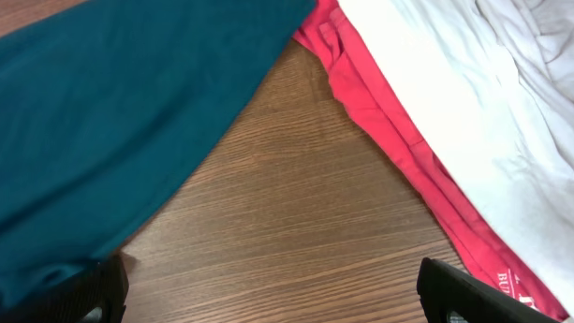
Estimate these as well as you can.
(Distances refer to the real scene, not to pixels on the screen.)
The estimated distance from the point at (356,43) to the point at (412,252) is 20.8 cm.
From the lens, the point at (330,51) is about 29.8 cm away.
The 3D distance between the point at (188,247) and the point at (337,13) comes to 27.3 cm.
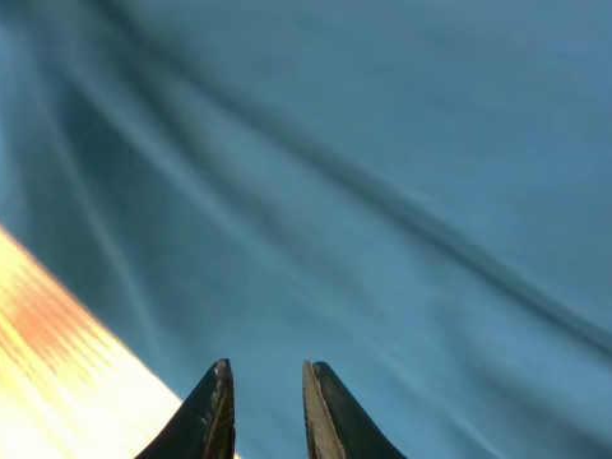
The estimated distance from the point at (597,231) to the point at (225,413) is 13.3 cm.
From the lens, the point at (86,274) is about 23.8 cm away.
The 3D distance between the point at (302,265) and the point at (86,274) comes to 14.2 cm.
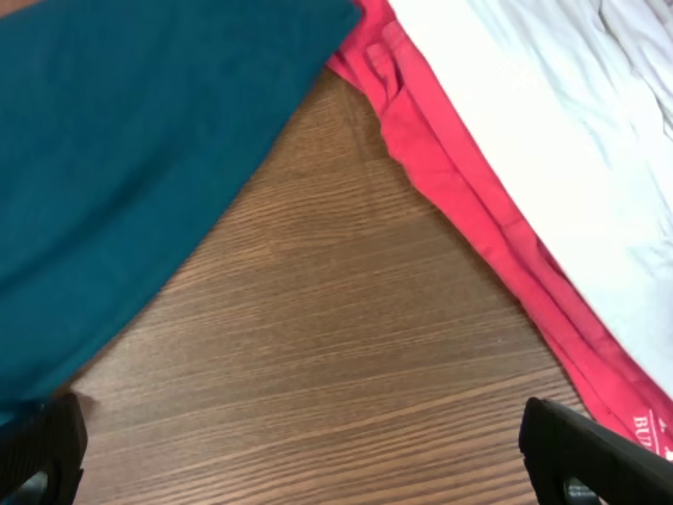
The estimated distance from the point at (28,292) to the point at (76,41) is 17.9 cm.
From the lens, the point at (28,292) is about 30.5 cm away.
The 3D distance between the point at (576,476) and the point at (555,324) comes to 23.2 cm.
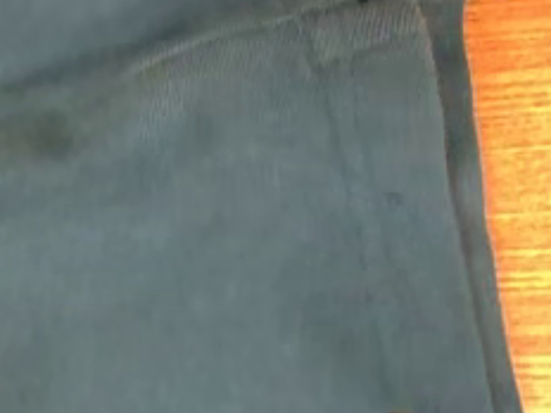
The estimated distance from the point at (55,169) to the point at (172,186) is 3.0 cm.
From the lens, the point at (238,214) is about 19.6 cm away.
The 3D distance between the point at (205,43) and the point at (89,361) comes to 8.7 cm.
